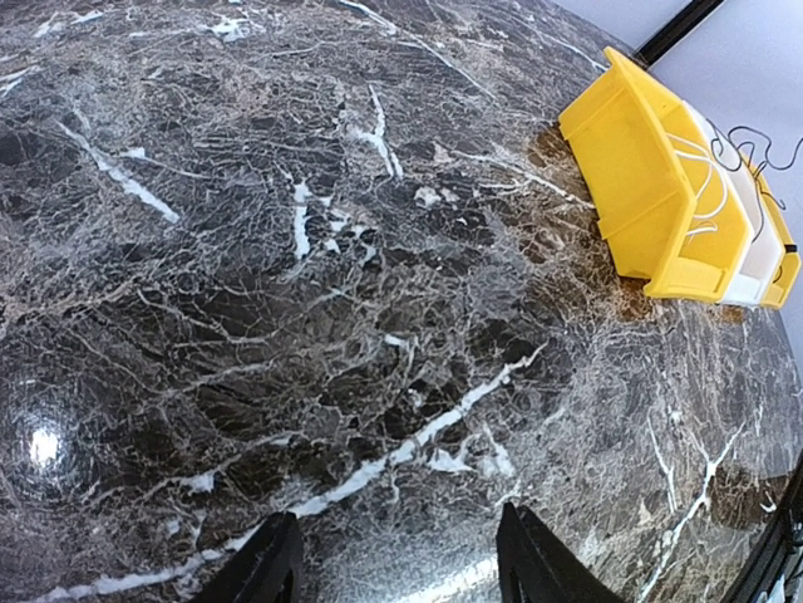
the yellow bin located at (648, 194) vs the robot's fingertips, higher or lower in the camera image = higher
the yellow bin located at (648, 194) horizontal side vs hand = right
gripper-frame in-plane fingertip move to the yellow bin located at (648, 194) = 16cm right, 6cm up
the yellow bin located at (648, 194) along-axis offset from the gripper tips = 18cm
